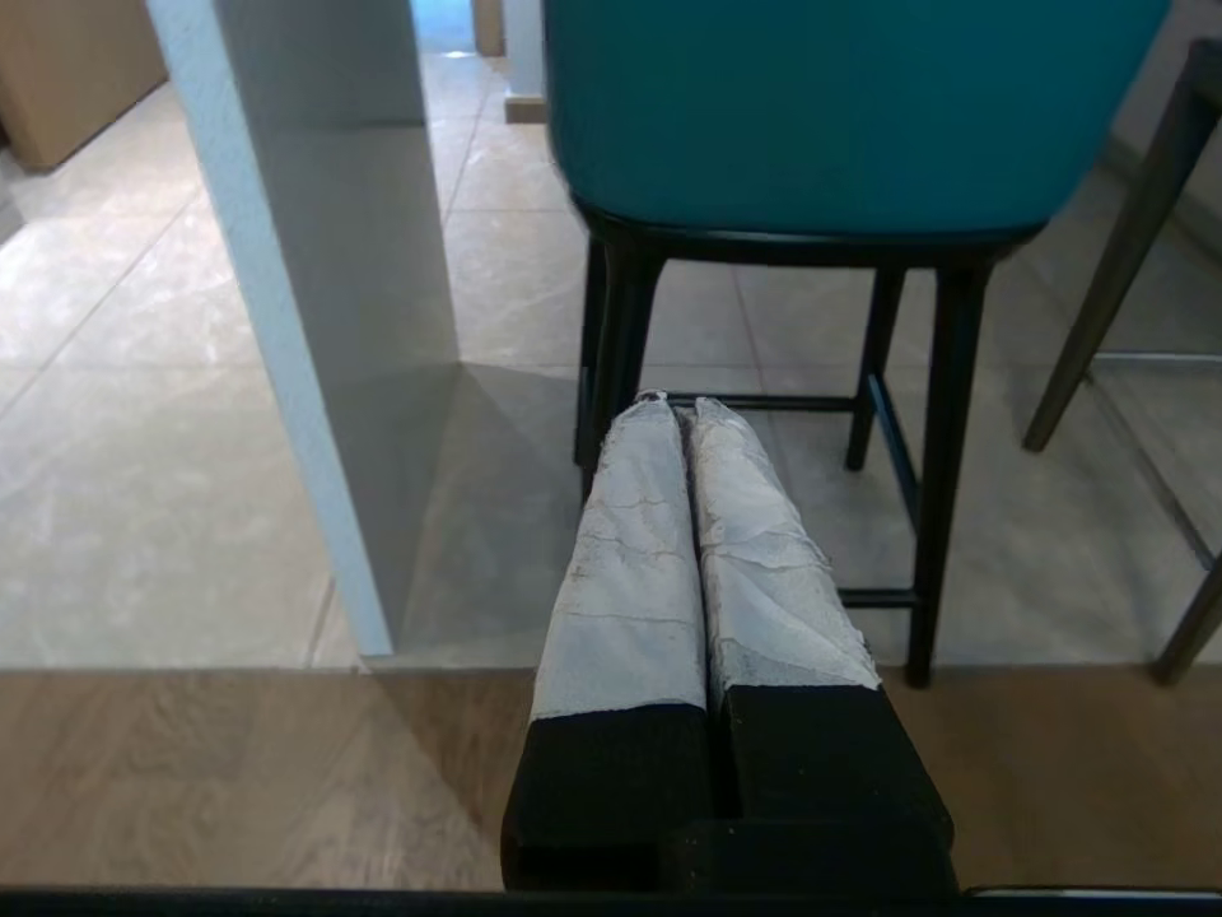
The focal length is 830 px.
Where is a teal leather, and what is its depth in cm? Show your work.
Position in the image: (760, 116)
Edges: (550, 117), (1110, 117)
Apparent size = 1110 - 550 = 560 px
Physical size: about 38.2 cm
Distance from the camera = focal length * physical size / apparent size = 830 * 38.2 / 560 = 56.6 cm
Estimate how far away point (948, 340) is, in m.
0.727
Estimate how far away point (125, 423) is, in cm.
134.0
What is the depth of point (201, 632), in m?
1.035
